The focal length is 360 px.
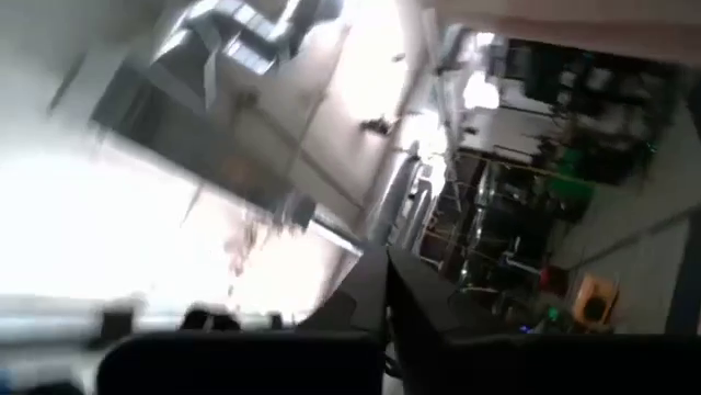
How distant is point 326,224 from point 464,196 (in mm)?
2387

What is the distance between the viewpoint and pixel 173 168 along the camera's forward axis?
2.306 m

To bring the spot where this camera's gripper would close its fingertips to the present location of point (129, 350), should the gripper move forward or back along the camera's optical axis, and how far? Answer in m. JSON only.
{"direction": "back", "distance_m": 0.075}

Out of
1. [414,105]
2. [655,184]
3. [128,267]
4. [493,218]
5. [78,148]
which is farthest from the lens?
[493,218]

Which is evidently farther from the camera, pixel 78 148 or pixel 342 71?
pixel 342 71

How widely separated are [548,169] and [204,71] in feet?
14.197

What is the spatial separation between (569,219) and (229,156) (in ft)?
14.971

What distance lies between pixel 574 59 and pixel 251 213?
3.513 m

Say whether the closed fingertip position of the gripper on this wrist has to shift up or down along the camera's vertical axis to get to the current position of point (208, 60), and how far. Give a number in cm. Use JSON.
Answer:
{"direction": "up", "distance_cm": 73.6}

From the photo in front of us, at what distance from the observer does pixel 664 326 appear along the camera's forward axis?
2.261 meters

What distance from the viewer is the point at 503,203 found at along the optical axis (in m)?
5.129

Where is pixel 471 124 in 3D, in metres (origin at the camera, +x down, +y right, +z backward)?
(-1.009, 1.602, -4.840)

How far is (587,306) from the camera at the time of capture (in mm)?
3178

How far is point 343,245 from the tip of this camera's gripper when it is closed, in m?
4.233

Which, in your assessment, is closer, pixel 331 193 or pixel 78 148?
pixel 78 148

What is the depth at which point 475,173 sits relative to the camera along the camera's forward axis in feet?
16.929

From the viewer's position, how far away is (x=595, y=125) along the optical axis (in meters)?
3.910

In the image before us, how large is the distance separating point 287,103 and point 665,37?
7.711 feet

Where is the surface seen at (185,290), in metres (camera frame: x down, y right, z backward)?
(0.701, -1.292, -2.723)

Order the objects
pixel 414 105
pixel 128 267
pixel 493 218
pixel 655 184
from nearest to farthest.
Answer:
pixel 128 267 → pixel 655 184 → pixel 414 105 → pixel 493 218

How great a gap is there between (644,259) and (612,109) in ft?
5.780

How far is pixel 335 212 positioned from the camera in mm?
4085

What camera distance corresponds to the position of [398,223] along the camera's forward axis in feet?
16.929

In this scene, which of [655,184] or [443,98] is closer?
[655,184]

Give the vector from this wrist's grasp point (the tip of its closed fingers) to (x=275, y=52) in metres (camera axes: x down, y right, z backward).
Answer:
(-0.877, -0.470, -1.972)

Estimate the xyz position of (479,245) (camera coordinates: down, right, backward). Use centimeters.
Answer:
(68.7, 186.0, -527.6)

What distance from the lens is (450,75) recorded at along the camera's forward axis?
432.4 cm
